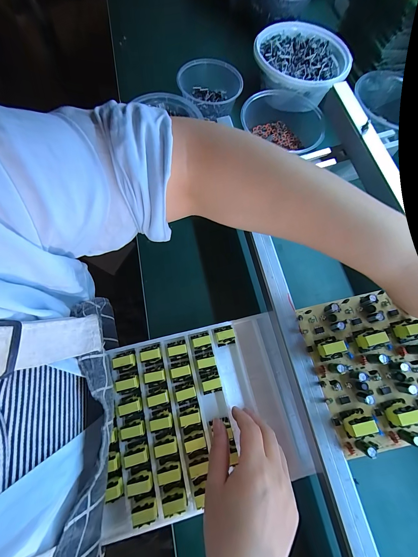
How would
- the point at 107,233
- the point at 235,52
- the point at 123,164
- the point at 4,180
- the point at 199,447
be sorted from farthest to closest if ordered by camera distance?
the point at 235,52 > the point at 199,447 > the point at 107,233 > the point at 123,164 > the point at 4,180

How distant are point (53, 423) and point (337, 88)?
1.874ft

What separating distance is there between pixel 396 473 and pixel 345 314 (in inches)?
8.05

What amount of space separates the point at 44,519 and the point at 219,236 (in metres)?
0.329

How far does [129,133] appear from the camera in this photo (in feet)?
0.526

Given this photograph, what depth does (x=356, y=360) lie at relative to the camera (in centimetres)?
26.0

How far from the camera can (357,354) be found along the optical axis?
0.261 metres

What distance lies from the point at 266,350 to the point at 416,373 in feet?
0.513

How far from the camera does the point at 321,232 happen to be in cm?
19.8

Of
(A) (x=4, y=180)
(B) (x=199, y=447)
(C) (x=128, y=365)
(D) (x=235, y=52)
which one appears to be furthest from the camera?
(D) (x=235, y=52)

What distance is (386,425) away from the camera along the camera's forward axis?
0.239 meters

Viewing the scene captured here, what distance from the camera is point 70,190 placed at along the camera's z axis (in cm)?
15.2

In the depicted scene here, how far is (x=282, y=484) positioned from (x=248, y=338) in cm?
15.0

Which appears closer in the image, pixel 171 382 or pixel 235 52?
pixel 171 382

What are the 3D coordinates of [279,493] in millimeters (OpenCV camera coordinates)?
(58, 177, 199)

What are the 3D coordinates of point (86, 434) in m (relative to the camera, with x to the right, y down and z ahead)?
(-0.107, 0.136, 0.211)

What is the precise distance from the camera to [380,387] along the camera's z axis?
0.821ft

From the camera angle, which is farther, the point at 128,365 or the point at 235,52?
the point at 235,52

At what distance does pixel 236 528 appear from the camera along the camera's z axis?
0.183m

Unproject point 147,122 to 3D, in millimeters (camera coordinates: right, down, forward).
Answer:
(-42, -106, 164)

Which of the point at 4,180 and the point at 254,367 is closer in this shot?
the point at 4,180

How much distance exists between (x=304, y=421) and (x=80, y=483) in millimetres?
241

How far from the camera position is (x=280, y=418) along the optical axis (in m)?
0.291
